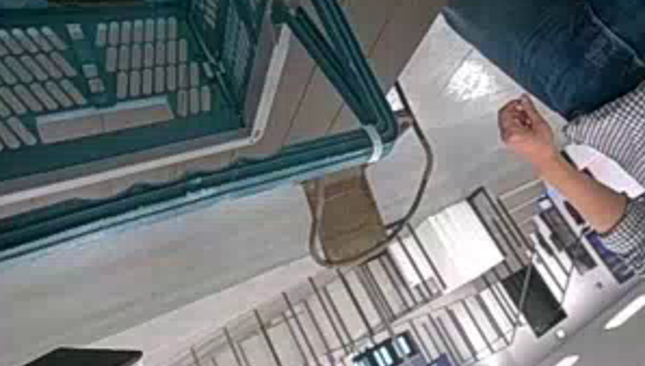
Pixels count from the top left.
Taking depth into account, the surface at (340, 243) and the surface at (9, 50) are 171 cm apart.
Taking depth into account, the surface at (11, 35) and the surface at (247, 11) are 19 cm apart.
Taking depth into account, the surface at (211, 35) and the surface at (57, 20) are 12 cm apart.
